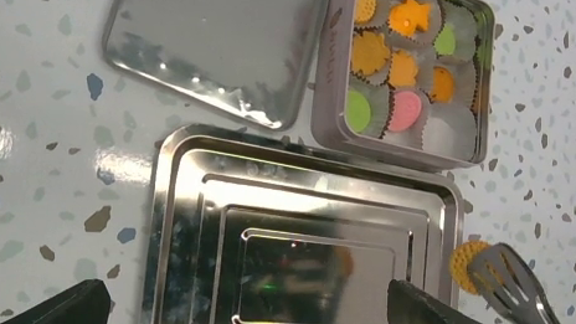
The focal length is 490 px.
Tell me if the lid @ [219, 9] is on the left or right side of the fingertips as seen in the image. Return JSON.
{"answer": "left"}
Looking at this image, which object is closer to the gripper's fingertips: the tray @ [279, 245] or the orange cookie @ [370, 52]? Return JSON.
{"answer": "tray"}
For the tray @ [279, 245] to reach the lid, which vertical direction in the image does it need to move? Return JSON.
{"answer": "up"}
